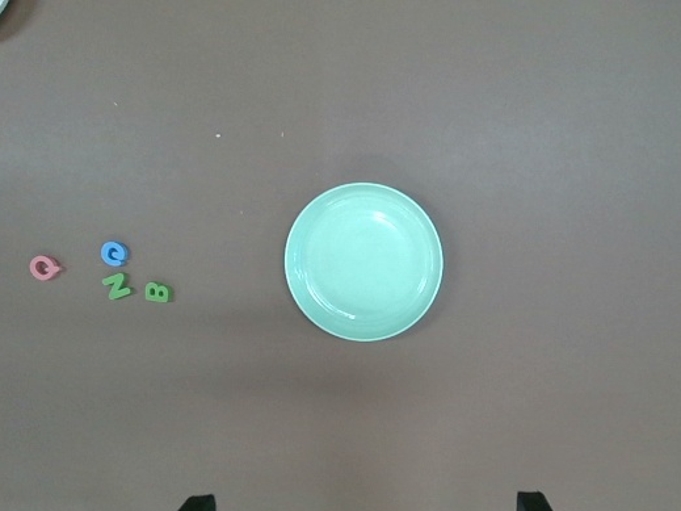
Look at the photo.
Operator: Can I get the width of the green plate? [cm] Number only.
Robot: 19.7
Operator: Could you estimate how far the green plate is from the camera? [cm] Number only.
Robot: 65.7
